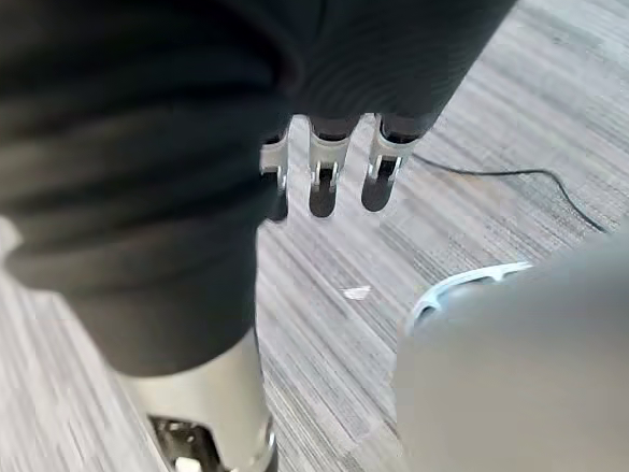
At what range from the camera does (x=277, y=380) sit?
0.724m

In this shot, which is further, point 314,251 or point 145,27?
point 314,251

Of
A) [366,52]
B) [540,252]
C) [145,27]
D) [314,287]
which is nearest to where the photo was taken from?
[145,27]

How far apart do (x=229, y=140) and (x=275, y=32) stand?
1.9cm

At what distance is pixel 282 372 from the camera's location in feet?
2.368

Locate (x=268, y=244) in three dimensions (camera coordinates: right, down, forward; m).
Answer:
(-0.110, 0.021, 0.765)

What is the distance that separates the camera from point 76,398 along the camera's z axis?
3.172ft

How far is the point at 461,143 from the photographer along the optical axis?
1.981 ft

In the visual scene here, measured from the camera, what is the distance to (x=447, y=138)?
616 millimetres

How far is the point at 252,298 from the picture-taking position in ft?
0.226

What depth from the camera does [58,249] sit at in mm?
49

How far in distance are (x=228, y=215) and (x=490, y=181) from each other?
619 mm

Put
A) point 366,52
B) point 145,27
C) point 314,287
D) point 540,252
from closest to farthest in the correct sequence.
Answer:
point 145,27
point 366,52
point 540,252
point 314,287

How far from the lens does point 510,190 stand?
565 millimetres

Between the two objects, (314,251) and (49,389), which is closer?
(314,251)

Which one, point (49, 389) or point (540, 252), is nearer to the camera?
point (540, 252)

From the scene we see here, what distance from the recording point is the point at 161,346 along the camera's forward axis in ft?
0.184

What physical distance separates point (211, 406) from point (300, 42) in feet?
0.236

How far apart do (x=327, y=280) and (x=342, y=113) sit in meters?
0.616

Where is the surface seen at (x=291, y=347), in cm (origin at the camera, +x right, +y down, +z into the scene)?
(-5.1, 25.1, 71.6)

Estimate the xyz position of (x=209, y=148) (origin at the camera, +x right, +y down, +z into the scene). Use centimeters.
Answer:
(-1.8, -1.5, 5.4)

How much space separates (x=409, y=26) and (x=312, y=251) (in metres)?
0.653

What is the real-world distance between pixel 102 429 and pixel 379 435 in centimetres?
80.4
